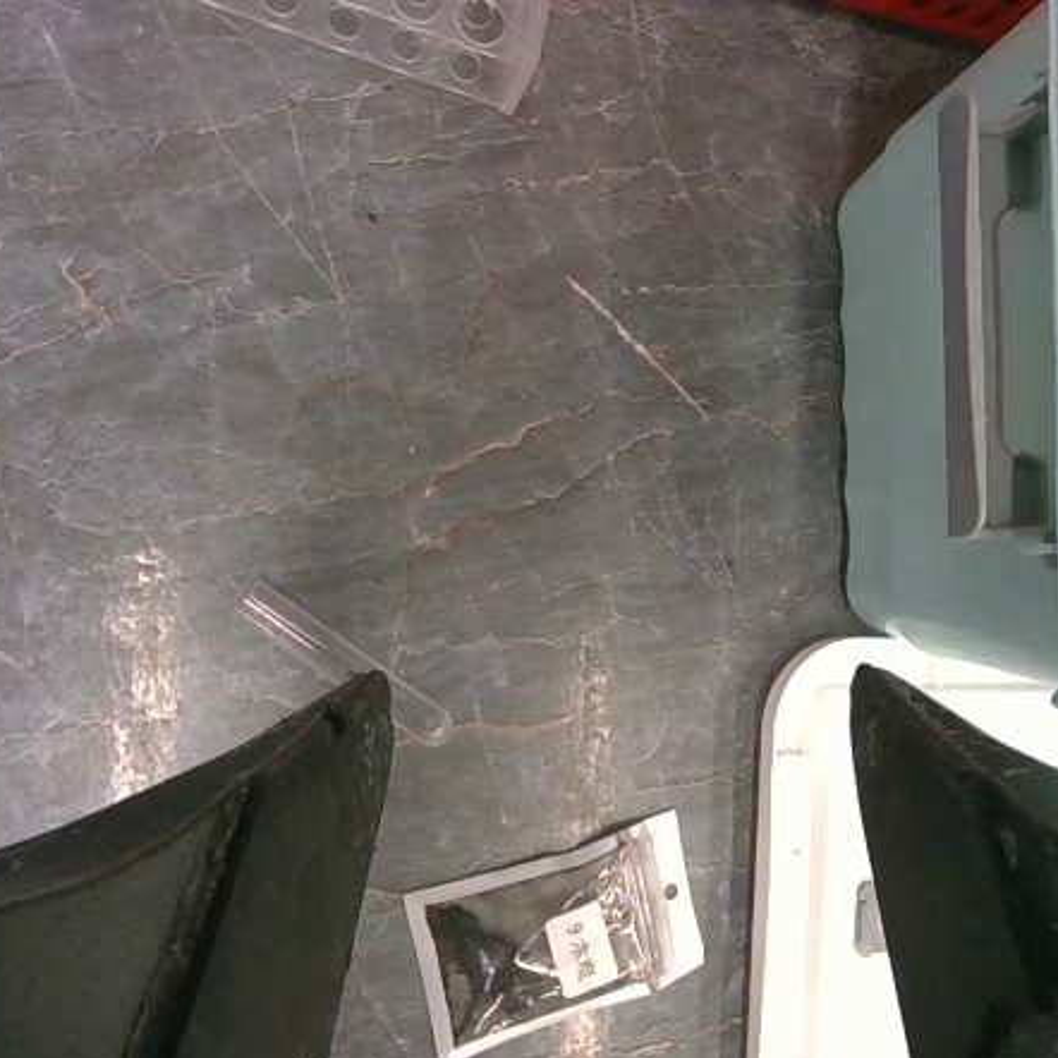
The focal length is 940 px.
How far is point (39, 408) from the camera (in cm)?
26.6
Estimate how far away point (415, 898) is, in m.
0.303
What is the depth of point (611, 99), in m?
0.322
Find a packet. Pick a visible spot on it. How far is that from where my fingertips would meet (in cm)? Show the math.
Where the fingertips would meet: pixel (619, 701), depth ≈ 14.9 cm
Packet: pixel (534, 944), depth ≈ 31.5 cm
Forward = object depth - fingertip depth = 31.5 - 14.9 = 16.6 cm
Right of the fingertips ≈ -3.1 cm
Down from the fingertips ≈ 10.4 cm
Total distance = sqrt(forward^2 + right^2 + down^2) = sqrt(16.6^2 + (-3.1)^2 + 10.4^2) = 19.8 cm
